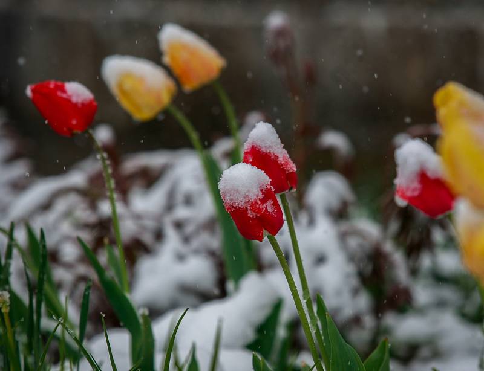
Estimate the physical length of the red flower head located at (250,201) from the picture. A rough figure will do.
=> Around 5 centimetres, longest side.
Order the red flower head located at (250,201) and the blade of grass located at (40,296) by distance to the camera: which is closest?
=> I'd say the red flower head.
